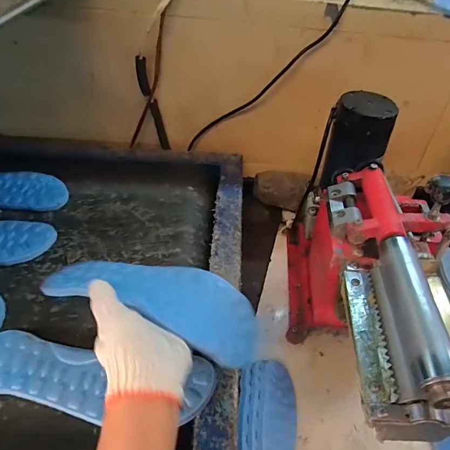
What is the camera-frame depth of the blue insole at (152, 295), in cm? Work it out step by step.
Opposite edges: (48, 276), (254, 360)
Physical span across the line of sight ≈ 24.7 cm
Apparent span = √((254 - 48)² + (360 - 276)²) = 222 px
Focal length ≈ 360 px
Distance = focal length × physical span / apparent span = 360 × 24.7 / 222 = 40.1 cm
